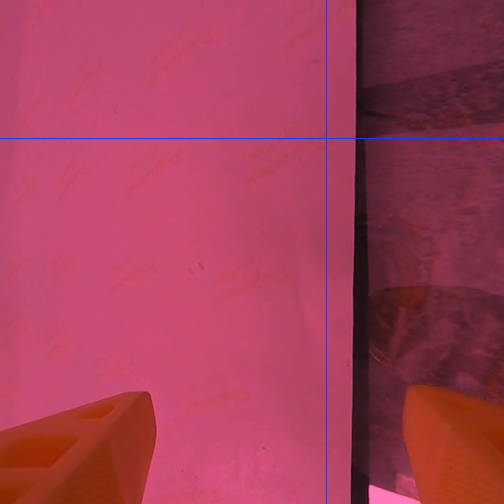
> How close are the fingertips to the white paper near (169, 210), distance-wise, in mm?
approximately 123 mm
